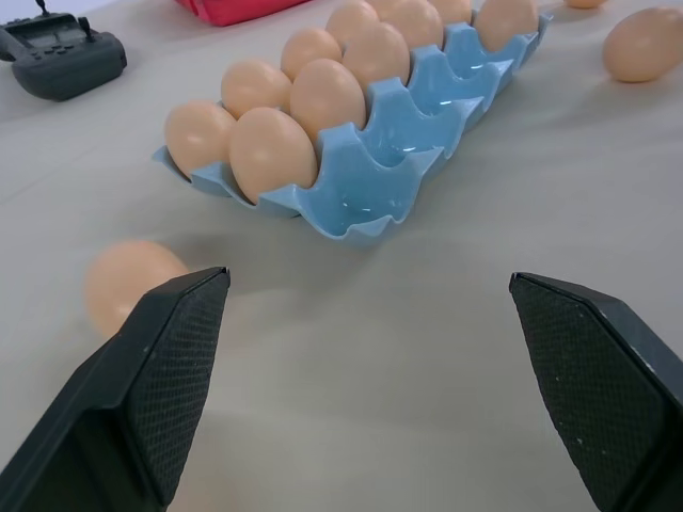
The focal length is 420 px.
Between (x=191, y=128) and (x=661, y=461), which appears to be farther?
(x=191, y=128)

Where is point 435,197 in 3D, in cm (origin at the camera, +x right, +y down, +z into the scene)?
(4.7, -3.0, 20.8)

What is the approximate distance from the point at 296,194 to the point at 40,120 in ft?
1.154

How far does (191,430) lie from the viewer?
0.253 ft

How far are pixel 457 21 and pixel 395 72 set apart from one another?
0.079 meters

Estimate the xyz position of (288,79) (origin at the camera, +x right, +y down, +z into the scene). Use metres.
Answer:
(-0.028, -0.096, 0.225)

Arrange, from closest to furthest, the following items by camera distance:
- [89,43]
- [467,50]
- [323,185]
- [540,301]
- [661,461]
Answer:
[661,461] → [540,301] → [323,185] → [467,50] → [89,43]

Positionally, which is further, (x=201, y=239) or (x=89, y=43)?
(x=89, y=43)

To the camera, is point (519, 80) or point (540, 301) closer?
point (540, 301)

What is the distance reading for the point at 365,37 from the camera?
21.9 cm

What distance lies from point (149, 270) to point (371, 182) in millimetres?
96

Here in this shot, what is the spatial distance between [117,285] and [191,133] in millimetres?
85

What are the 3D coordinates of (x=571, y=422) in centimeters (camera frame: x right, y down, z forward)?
(4.2, 3.0, 7.5)

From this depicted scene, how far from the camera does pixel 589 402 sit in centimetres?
7.1

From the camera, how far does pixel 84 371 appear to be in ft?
0.200

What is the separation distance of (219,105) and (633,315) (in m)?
0.215

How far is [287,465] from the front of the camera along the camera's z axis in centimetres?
12.3

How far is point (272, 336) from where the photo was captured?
6.36 inches

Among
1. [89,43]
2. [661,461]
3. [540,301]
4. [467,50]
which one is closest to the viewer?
[661,461]

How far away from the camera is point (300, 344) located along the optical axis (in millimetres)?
156

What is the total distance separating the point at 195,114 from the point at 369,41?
9.6cm

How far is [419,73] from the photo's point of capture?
22.3 centimetres

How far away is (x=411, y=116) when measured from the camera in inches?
8.09
